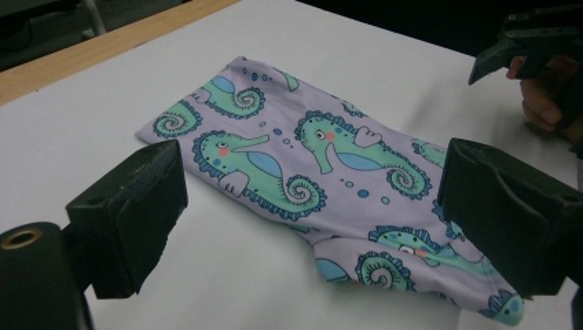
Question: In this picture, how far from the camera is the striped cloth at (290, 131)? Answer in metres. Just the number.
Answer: not in frame

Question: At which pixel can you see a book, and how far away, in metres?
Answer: no book in view

Question: Does this frame include the cloth? (Y/N)
Answer: Y

